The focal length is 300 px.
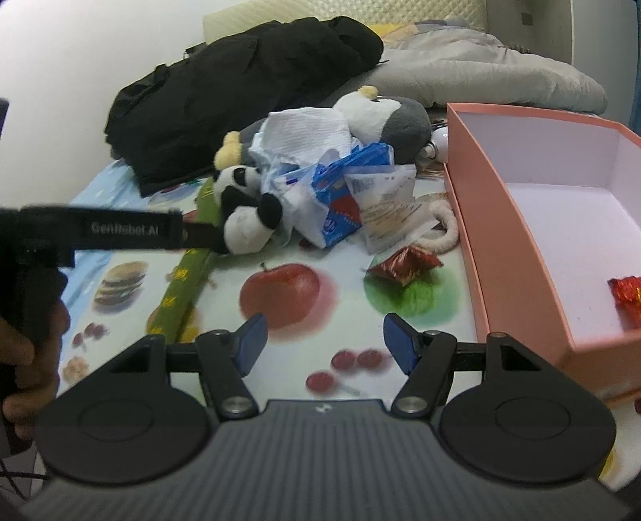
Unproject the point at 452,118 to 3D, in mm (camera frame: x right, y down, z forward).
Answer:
(150, -152, 305)

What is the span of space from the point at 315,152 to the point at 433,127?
0.338 metres

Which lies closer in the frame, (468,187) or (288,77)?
(468,187)

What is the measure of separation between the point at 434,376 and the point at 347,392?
15.7 centimetres

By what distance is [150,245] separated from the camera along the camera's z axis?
0.131 meters

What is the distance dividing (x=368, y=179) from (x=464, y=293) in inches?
5.80

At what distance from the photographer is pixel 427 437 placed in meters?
0.045

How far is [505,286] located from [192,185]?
535 millimetres

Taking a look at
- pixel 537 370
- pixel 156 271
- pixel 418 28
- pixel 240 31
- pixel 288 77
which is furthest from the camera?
pixel 240 31

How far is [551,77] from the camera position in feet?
1.723

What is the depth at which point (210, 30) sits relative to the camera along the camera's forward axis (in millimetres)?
1482

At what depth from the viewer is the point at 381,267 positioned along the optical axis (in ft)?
0.897

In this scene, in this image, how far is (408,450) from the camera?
43mm

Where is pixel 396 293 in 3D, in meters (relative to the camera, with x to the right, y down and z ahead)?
(0.066, 0.041, 0.270)

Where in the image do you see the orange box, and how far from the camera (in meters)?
(517, 249), 0.143 meters

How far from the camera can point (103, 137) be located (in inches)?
48.54

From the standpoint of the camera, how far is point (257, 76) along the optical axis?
20.24 inches

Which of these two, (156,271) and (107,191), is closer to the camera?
(156,271)
